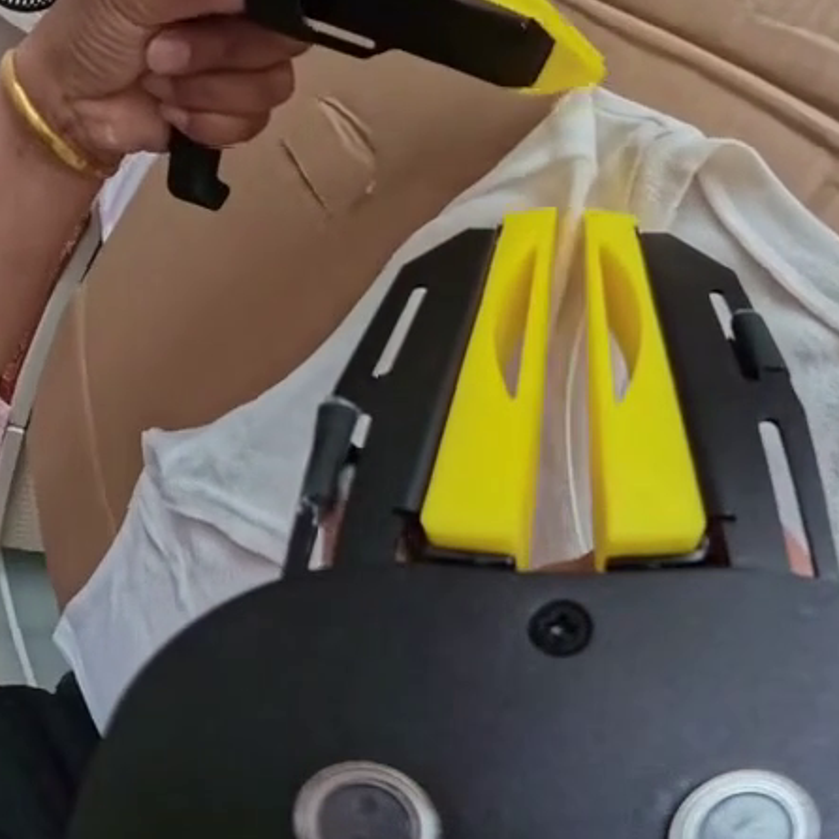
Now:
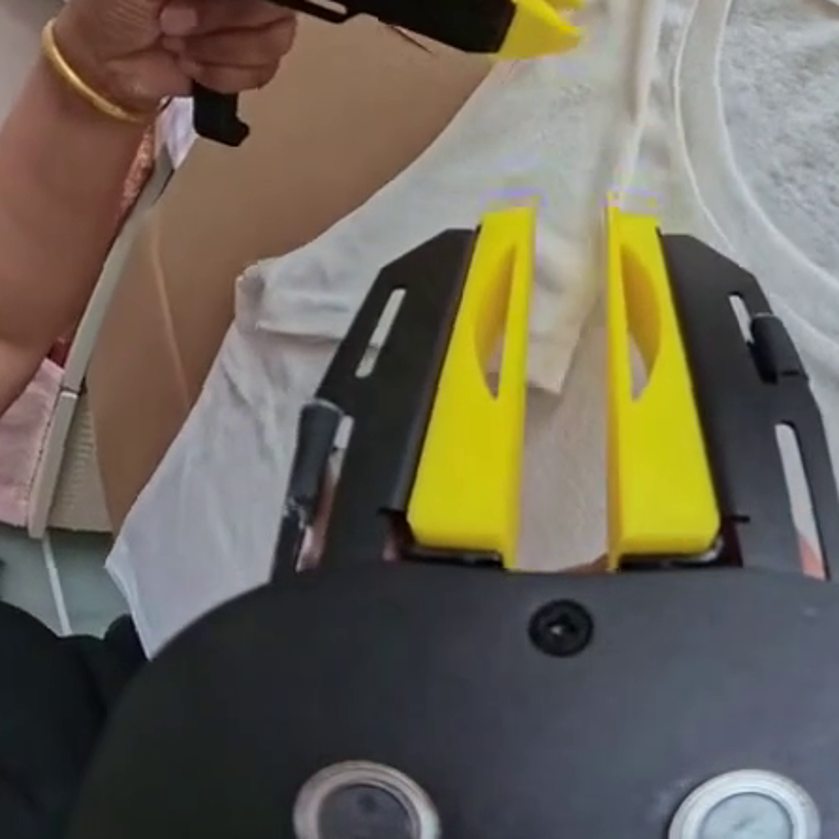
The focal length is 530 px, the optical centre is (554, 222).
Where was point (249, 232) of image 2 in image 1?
[159, 365]
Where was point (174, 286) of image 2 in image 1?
[96, 391]
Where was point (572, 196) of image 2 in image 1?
hidden
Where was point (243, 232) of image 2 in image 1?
[154, 364]
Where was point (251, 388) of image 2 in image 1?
[164, 541]
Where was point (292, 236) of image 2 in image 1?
[195, 391]
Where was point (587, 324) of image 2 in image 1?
hidden
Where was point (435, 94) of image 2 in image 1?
[329, 274]
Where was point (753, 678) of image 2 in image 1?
on the gripper
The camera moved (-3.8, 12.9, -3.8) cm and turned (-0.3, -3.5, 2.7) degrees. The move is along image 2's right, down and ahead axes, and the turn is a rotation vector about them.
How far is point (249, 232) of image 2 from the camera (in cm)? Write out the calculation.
In image 1: (159, 365)
Lens distortion: too large to triangulate
Estimated depth ≈ 43.1 cm
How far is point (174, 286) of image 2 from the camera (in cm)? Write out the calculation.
In image 1: (96, 391)
Lens distortion: too large to triangulate
Estimated depth ≈ 48.3 cm
